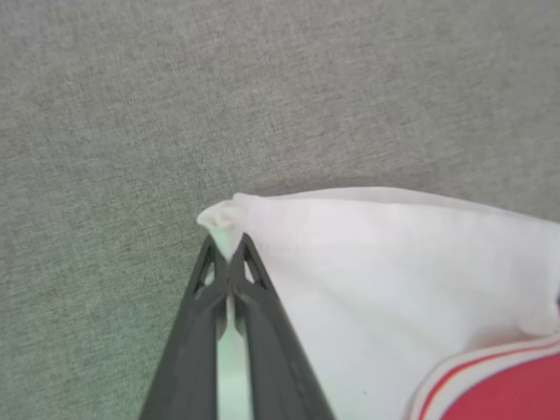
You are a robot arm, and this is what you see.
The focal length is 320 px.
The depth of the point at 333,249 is 12.3 cm.
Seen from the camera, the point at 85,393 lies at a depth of 10.5 cm.
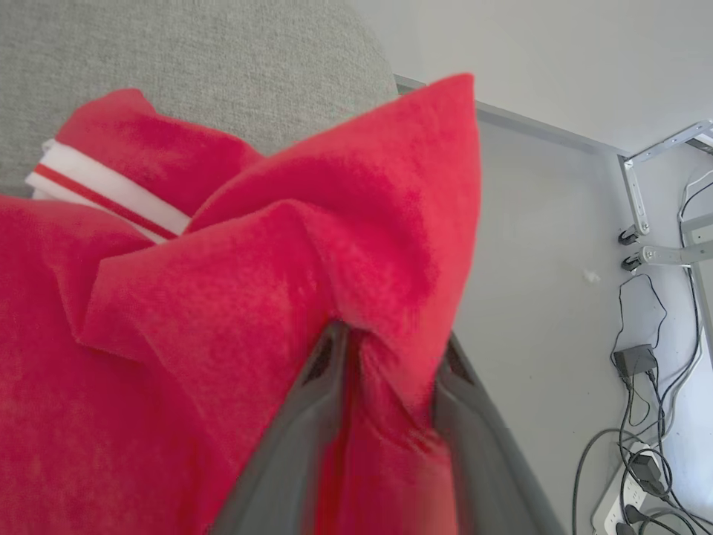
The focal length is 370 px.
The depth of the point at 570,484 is 58.3 cm.
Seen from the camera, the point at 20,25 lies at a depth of 17.4 cm.
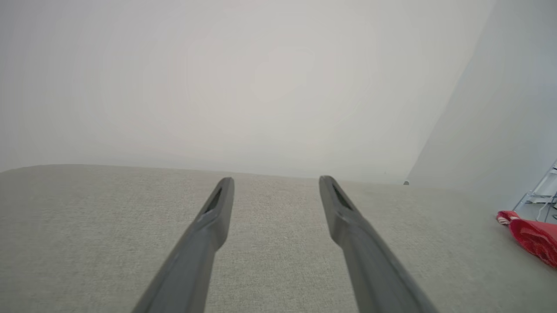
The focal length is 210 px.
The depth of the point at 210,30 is 41.9 cm.
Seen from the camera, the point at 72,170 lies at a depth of 33.9 cm.
